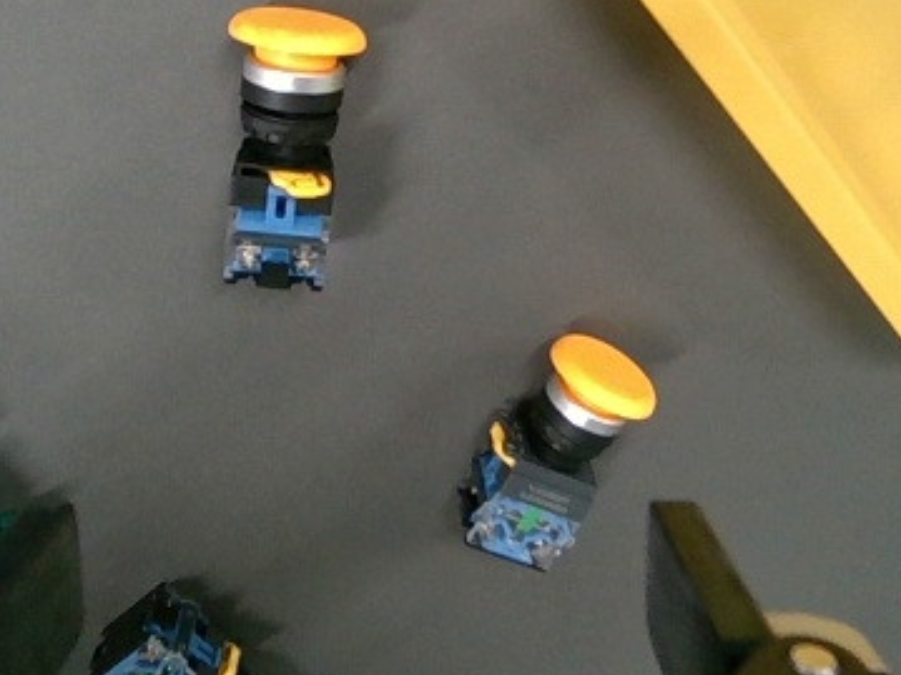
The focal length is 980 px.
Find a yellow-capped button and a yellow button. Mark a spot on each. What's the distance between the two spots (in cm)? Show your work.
Yellow-capped button: at (292, 38), depth ≈ 26.0 cm
Yellow button: at (606, 380), depth ≈ 31.7 cm
Offset across the image ≈ 14.0 cm
Depth offset = 31.7 − 26.0 = 5.7 cm
Total distance = √(offset across the image² + depth offset²) = √(14.0² + 5.7²) = 15.1 cm
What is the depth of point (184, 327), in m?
0.326
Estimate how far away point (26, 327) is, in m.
0.320
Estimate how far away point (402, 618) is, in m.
0.380
